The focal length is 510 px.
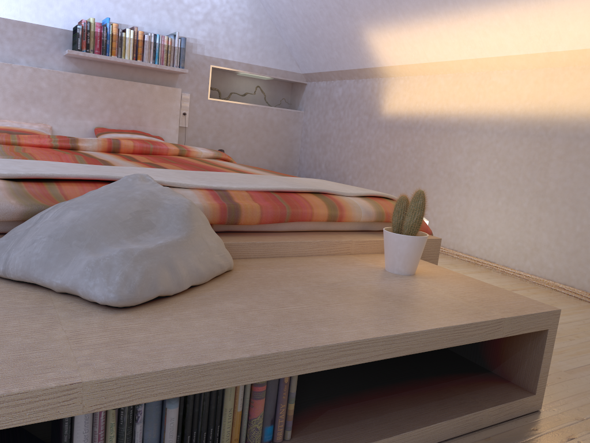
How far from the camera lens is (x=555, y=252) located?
2887 millimetres

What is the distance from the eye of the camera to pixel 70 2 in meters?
3.87

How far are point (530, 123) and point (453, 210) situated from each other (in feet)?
2.51

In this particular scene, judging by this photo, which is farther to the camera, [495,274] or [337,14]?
[337,14]

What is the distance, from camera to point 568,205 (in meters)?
2.83

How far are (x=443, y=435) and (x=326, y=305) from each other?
17.0 inches

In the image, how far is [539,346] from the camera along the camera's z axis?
1433mm

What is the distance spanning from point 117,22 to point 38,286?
3.49m

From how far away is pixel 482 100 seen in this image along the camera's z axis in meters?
3.31

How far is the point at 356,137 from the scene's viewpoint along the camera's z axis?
441cm

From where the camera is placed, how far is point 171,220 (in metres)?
1.32

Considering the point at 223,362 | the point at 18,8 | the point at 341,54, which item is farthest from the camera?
the point at 341,54

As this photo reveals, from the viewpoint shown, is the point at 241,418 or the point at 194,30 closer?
the point at 241,418

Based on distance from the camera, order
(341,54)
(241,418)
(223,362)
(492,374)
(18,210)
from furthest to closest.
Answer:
(341,54)
(492,374)
(18,210)
(241,418)
(223,362)

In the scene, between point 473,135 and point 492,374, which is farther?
point 473,135

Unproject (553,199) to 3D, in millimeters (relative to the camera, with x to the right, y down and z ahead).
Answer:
(1467, -126, 2900)

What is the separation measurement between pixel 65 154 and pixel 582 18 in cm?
259

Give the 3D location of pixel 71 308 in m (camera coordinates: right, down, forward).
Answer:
(-0.46, 0.18, 1.04)

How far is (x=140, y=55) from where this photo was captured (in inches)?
158

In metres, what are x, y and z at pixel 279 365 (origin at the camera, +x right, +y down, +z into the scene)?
(-0.03, 0.27, 0.95)

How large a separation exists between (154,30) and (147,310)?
12.1 feet

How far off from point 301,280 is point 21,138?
7.58ft

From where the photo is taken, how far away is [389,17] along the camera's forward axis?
3.57 metres
